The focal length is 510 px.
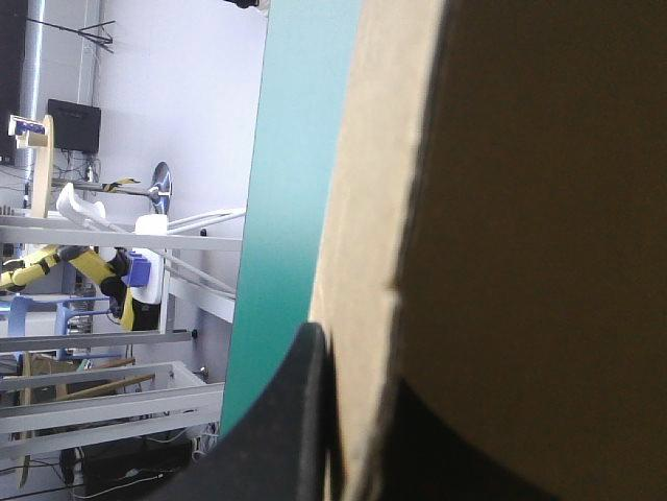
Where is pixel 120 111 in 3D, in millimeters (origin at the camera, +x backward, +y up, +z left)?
(-4029, 883, 1622)

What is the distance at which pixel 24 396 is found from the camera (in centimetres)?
225.3

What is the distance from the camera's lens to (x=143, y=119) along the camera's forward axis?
3.600 m

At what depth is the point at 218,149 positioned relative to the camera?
2657 millimetres

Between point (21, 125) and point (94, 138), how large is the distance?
156.7 cm

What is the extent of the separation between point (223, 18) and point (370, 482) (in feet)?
9.318

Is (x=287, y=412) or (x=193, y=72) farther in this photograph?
(x=193, y=72)

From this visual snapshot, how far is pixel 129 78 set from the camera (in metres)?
3.845

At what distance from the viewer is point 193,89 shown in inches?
114.80

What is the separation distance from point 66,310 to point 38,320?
172 millimetres

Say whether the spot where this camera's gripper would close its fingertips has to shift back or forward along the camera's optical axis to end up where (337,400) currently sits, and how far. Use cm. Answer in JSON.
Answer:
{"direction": "back", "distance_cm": 2.9}

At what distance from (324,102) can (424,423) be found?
15.84 inches

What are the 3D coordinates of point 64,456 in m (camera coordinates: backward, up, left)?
(-1.940, -0.863, 0.988)

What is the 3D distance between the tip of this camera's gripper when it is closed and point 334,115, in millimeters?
345

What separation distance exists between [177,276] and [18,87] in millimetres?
2833

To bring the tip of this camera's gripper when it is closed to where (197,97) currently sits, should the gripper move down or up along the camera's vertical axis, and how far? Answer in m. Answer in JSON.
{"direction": "up", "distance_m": 0.739}

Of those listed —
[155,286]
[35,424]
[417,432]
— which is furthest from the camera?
[155,286]

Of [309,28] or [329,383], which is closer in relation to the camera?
[329,383]

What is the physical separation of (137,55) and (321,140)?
146.04 inches

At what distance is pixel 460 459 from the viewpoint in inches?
2.60

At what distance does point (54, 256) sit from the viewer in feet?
8.550

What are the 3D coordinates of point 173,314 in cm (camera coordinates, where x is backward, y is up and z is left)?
(-260.3, -45.2, 78.4)

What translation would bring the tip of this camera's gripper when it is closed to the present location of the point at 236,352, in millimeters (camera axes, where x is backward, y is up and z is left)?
(-492, -119, 112)

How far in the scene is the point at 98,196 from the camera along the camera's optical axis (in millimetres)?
3503

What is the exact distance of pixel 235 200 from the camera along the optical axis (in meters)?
2.479

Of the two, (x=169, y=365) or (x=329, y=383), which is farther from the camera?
(x=169, y=365)

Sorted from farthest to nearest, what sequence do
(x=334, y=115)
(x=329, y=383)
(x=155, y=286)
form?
(x=155, y=286) > (x=334, y=115) > (x=329, y=383)
